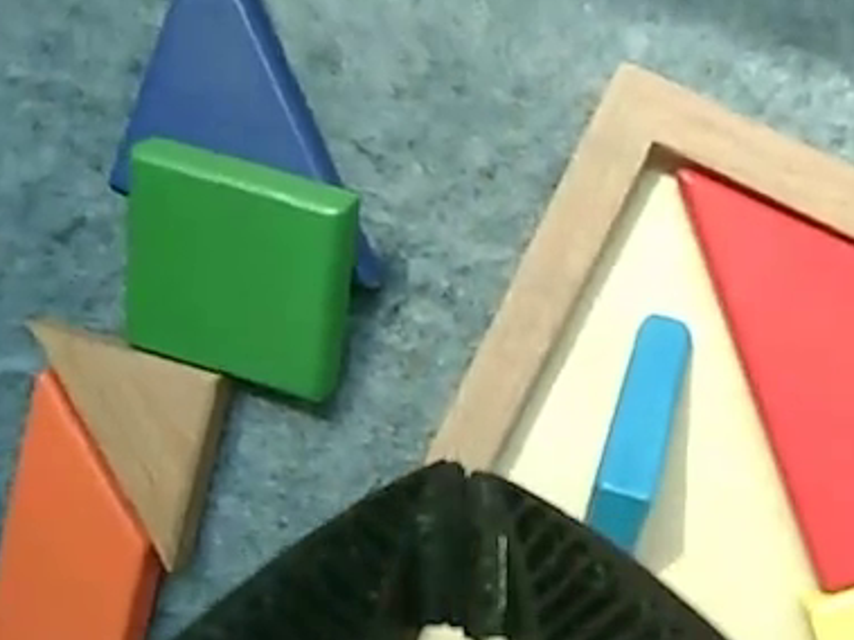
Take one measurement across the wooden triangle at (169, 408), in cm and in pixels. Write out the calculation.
Actual span ~ 2.4 cm
Opposite edges: (98, 450), (221, 378)
Span in pixels = sqrt((221 - 98)**2 + (450 - 378)**2) = 143 px
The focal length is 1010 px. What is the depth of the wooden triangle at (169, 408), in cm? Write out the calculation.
Depth = focal length * actual span / span in pixels = 1010 * 2.4 / 143 = 17.0 cm
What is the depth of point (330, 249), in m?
0.152
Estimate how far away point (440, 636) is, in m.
0.166
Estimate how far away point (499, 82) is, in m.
0.167
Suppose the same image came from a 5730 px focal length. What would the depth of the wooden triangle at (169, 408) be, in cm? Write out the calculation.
Depth = focal length * actual span / span in pixels = 5730 * 2.4 / 143 = 96.2 cm
